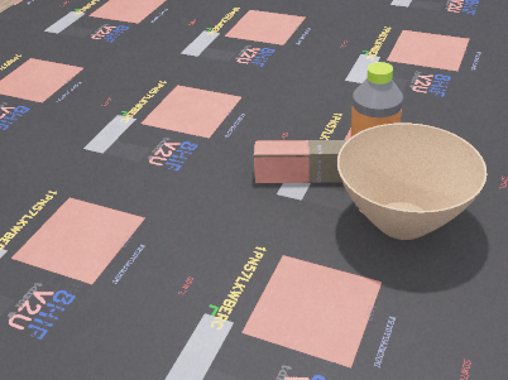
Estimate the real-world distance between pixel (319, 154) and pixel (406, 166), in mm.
approximately 104 millimeters
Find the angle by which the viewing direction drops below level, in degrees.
approximately 40°
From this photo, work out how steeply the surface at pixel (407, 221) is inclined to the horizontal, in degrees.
approximately 66°
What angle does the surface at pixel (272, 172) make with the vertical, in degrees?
approximately 0°
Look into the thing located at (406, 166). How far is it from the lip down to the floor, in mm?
approximately 81 millimeters
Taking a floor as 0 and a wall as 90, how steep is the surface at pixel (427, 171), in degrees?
approximately 58°
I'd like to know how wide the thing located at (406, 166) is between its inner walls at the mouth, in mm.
approximately 152 millimeters
